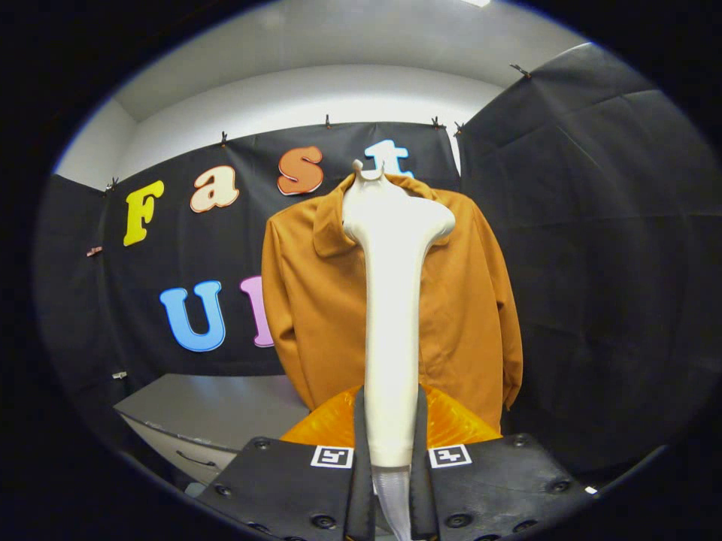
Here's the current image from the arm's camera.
Comparing how far pixel 519,277 and the garment steamer seen at 391,315 are from the camera, the farther is pixel 519,277.
Comparing how far pixel 384,122 and pixel 315,353 are from the camera, the farther is pixel 384,122.
Comparing how far pixel 245,221 and pixel 194,379 are from the camera, the farther is pixel 245,221.
From pixel 245,221 to the garment steamer seen at 391,315 it is 965 mm.
Measured from the camera, pixel 280,129 is 946 mm away.
Measured point to point, pixel 315,353 and pixel 519,277 are 784 mm apart.
Measured from the camera, pixel 244,295 is 906 mm away.
A straight line from pixel 194,379 to pixel 384,122 would be 1461 mm long.
